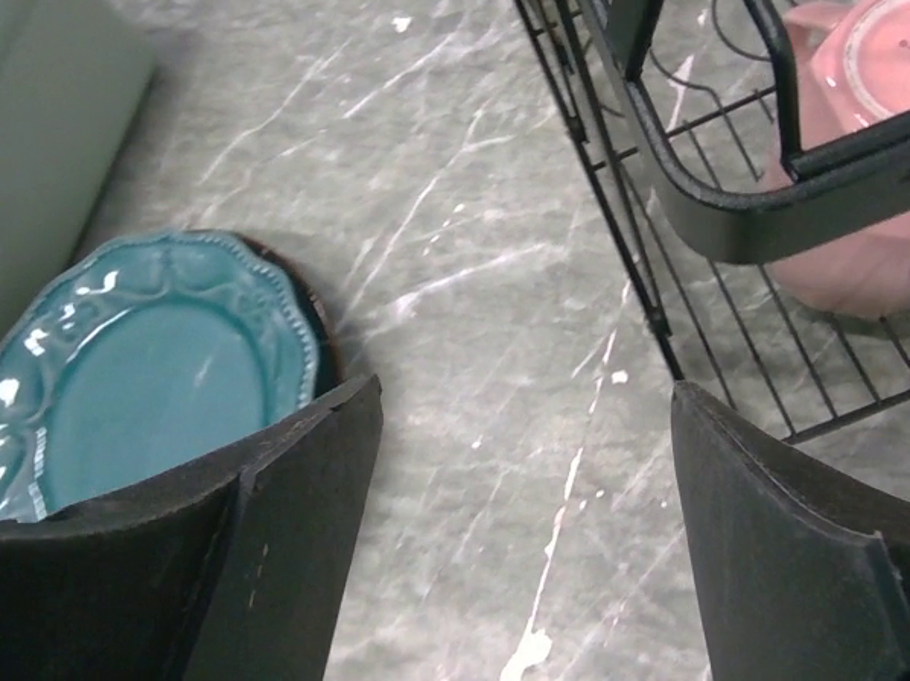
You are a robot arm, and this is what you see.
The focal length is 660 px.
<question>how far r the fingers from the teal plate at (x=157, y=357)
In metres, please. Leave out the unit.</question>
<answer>0.275</answer>
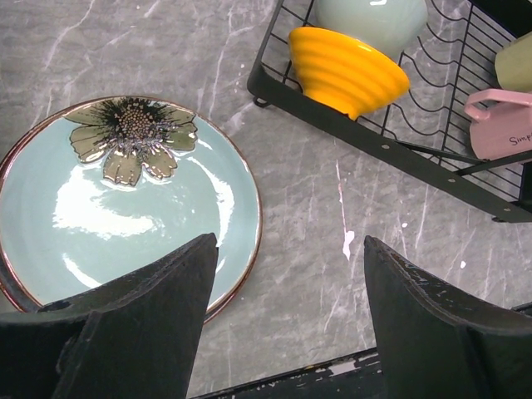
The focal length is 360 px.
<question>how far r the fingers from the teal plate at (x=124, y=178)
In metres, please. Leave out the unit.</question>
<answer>0.218</answer>
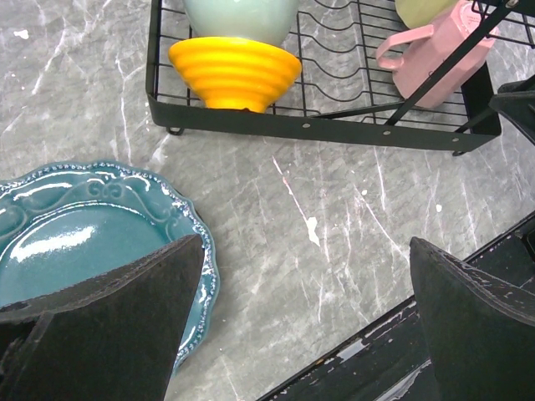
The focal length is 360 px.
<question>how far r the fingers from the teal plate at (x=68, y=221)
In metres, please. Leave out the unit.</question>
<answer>0.259</answer>
